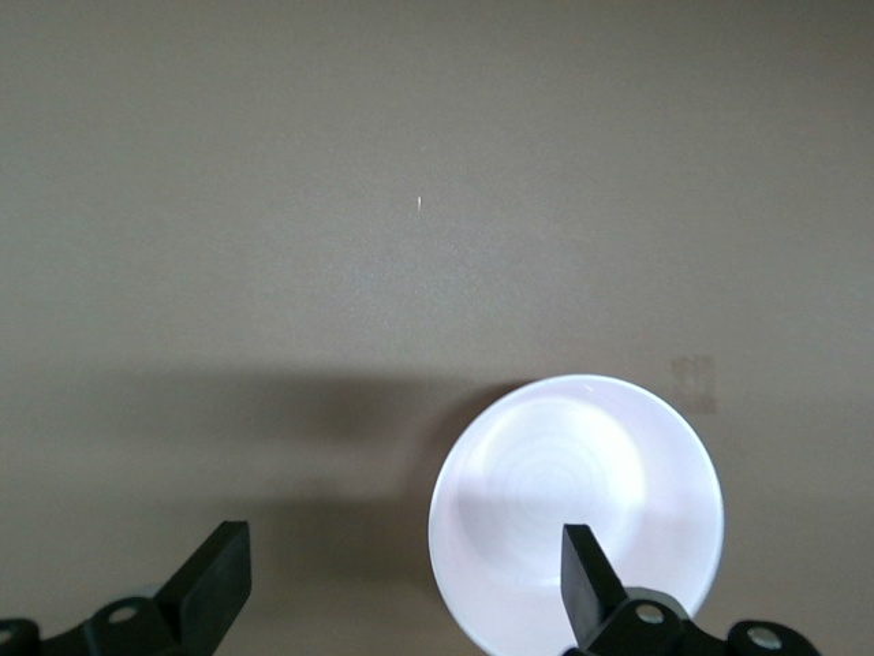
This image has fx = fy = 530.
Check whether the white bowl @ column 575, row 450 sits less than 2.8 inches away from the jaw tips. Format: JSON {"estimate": false}
